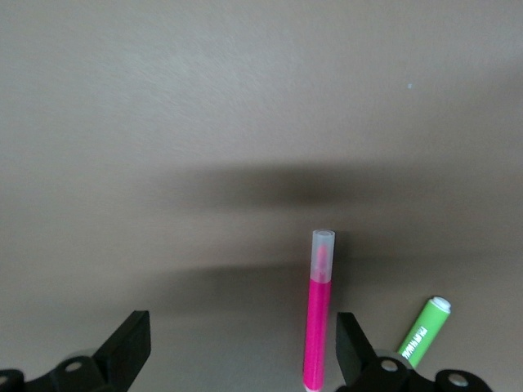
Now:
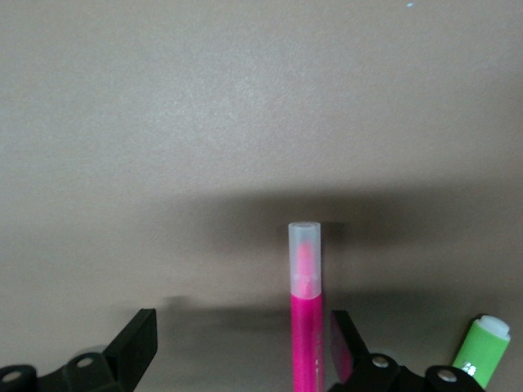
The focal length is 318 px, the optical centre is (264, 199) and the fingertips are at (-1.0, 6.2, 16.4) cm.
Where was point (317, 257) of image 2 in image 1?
[331, 255]
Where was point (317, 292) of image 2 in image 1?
[329, 278]
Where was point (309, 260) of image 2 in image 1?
[326, 257]
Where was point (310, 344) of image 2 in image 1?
[320, 319]
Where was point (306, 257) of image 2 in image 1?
[323, 255]
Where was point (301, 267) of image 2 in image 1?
[320, 261]
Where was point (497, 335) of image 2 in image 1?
[443, 310]
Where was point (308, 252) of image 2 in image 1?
[326, 252]
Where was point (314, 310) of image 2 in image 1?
[325, 291]
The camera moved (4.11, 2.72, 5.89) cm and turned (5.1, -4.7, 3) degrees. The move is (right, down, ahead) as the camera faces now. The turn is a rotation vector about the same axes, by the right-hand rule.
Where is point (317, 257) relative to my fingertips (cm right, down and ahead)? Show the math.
In image 1: (331, 255)
Lens distortion: small
Without the rotation = (331, 255) rotated by (-5.1, 4.7, -3) degrees = (364, 282)
Parallax in x = 364 − 317 = 47 px
Pixels from centre = 364 − 264 = 100 px
Depth = (focal length × move right − pixels from centre × move ahead) ÷ parallax = (318 × 4.11 − 100 × 5.89) ÷ 47 = (1306.98 − 589) ÷ 47 = 717.98 ÷ 47 = 15.3 cm
Right of the camera = (x − centre x) × depth ÷ focal length = (317 − 264) × 15.3 ÷ 318 = 2.6 cm
Down from the camera = (y − centre y) × depth ÷ focal length = (257 − 199) × 15.3 ÷ 318 = 2.8 cm
From the fingertips = (right, down, depth) − fingertips = (2.6, 2.8, 15.3) − (-1.0, 6.2, 16.4) = (3.6, -3.4, -1.1) cm
Between the fingers? no
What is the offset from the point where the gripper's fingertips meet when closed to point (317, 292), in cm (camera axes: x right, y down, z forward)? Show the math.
In image 1: (329, 278)
Lens distortion: small
Without the rotation = (329, 278) rotated by (-5.1, 4.7, -3) degrees = (364, 306)
Parallax in x = 364 − 317 = 47 px
Pixels from centre = 364 − 264 = 100 px
Depth = (focal length × move right − pixels from centre × move ahead) ÷ parallax = (318 × 4.11 − 100 × 5.89) ÷ 47 = (1306.98 − 589) ÷ 47 = 717.98 ÷ 47 = 15.3 cm
Right of the camera = (x − centre x) × depth ÷ focal length = (317 − 264) × 15.3 ÷ 318 = 2.6 cm
Down from the camera = (y − centre y) × depth ÷ focal length = (292 − 199) × 15.3 ÷ 318 = 4.5 cm
From the fingertips = (right, down, depth) − fingertips = (2.6, 4.5, 15.3) − (-1.0, 6.2, 16.4) = (3.6, -1.7, -1.1) cm
Between the fingers? maybe
